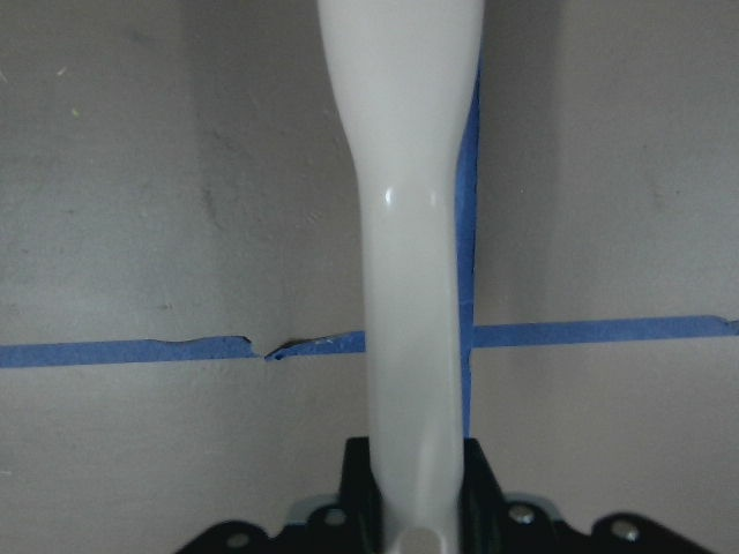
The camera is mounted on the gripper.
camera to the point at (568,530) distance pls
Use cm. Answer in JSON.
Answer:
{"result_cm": 11.1}
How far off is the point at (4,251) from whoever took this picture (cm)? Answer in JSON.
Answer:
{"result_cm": 19.8}
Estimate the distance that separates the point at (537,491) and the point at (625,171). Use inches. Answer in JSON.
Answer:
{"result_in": 5.8}
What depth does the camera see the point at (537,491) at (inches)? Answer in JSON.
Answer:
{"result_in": 9.7}
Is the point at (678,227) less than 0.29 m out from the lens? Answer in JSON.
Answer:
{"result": true}
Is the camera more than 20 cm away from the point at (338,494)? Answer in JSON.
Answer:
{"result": false}
